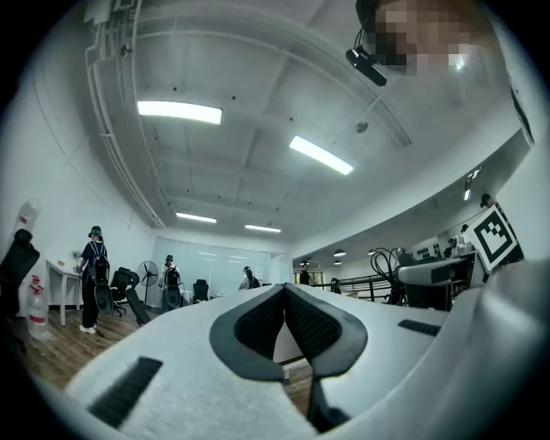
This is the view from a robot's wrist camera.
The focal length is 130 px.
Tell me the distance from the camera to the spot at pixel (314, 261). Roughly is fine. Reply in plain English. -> It's roughly 780 centimeters from the lens.
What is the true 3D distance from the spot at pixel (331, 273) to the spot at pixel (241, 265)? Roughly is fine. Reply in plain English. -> The distance is about 648 centimeters.
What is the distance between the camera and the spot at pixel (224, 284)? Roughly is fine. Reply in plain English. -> It's 405 centimeters away.
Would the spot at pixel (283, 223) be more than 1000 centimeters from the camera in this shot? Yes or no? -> No.
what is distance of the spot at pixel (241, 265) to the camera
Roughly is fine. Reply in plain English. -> Looks like 460 centimeters.
